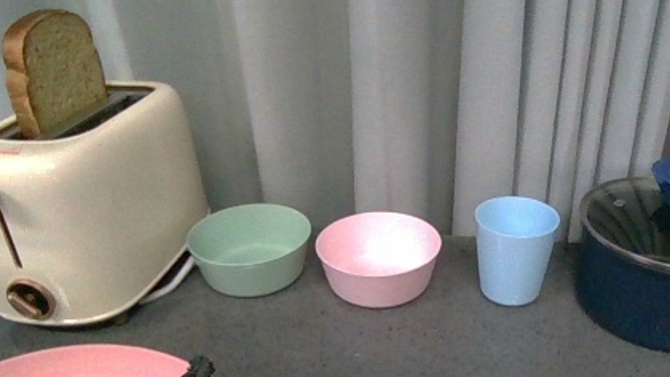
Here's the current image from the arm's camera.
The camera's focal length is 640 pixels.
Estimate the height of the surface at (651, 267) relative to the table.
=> 80 millimeters
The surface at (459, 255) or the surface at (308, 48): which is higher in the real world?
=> the surface at (308, 48)
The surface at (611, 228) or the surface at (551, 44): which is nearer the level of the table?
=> the surface at (611, 228)
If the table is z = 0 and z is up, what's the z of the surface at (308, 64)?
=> 175 millimeters
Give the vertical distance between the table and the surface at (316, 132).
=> 102 millimeters
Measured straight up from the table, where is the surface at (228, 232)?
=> 22 millimeters
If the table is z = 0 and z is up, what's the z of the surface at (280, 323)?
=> 0 millimeters
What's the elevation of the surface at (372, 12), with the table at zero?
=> 233 millimeters
